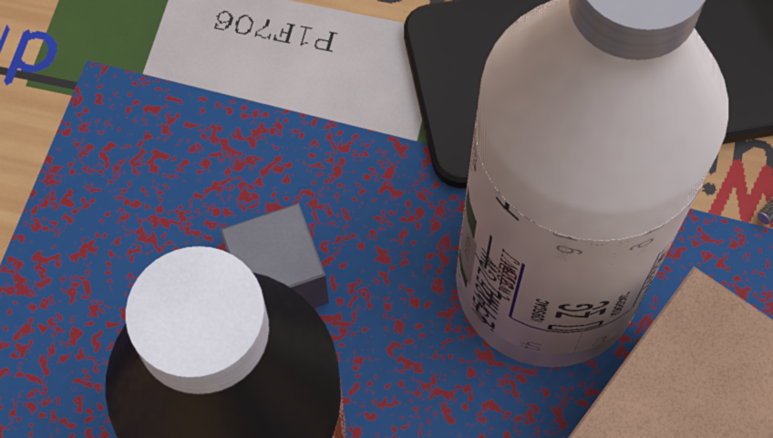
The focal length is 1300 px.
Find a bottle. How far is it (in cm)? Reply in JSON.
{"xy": [221, 356], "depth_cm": 27.9}
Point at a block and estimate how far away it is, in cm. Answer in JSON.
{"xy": [280, 252], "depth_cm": 43.9}
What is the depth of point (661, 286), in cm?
46.4
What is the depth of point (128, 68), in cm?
50.0
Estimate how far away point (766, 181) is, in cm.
48.1
